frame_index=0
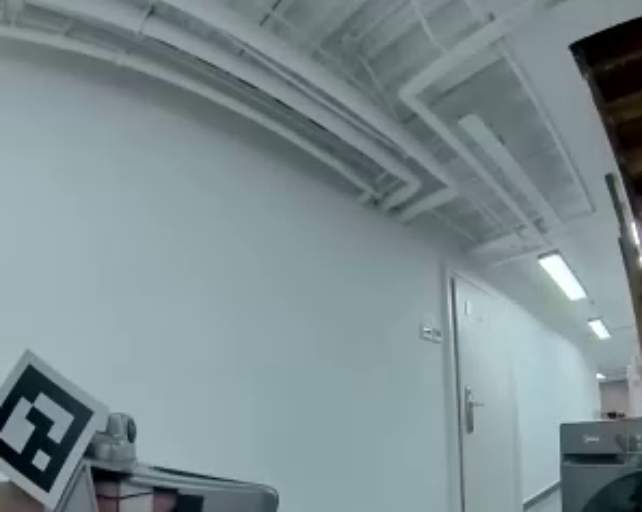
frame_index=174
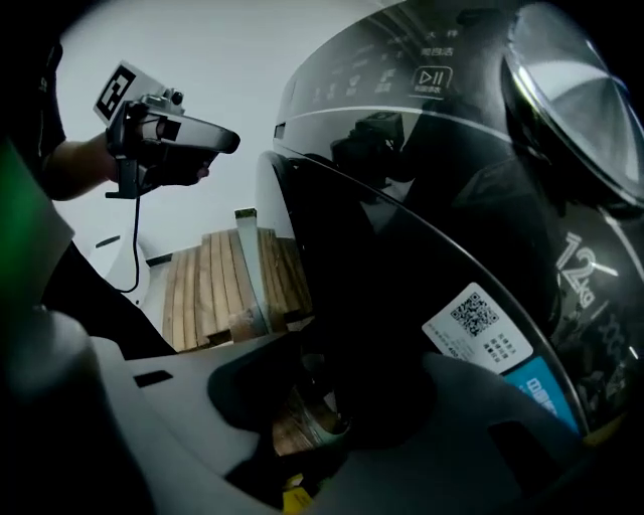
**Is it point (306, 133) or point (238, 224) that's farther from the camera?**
Point (238, 224).

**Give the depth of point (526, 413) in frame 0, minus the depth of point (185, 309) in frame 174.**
5.1 ft.

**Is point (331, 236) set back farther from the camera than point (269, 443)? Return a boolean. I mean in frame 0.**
True

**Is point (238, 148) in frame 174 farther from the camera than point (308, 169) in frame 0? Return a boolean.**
False

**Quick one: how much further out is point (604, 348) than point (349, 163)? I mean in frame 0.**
5.7 ft.

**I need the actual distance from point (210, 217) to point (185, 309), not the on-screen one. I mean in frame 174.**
2.7 ft.

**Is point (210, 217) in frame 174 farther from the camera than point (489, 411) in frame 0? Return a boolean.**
False

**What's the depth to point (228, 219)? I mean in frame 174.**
4.3 ft.

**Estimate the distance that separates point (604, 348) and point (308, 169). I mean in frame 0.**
16.5 ft.

